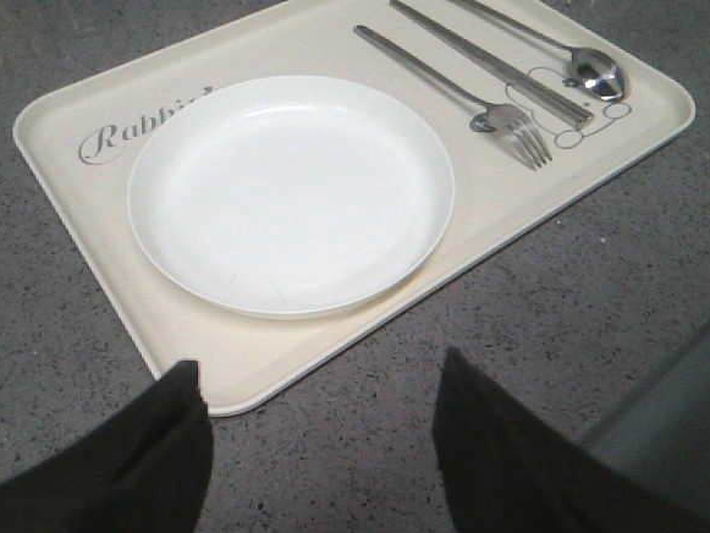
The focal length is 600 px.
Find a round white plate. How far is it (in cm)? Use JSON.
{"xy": [291, 194], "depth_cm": 35.5}
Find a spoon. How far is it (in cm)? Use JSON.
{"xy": [592, 67], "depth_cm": 41.0}
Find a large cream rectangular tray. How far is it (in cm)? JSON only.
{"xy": [81, 135], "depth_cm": 39.1}
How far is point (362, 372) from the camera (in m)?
0.29
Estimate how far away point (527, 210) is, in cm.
34.9
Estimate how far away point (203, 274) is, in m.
0.32
